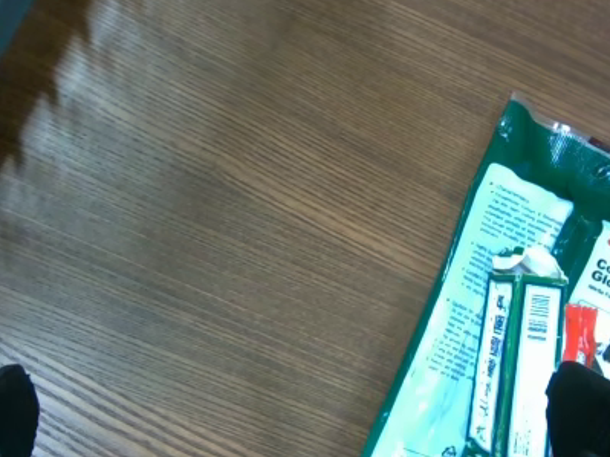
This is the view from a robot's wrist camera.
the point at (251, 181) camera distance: 26.9 cm
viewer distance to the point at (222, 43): 27.1 cm
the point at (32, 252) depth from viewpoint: 25.4 cm
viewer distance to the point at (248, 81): 27.1 cm
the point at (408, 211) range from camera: 27.8 cm
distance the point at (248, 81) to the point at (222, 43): 2.6 cm
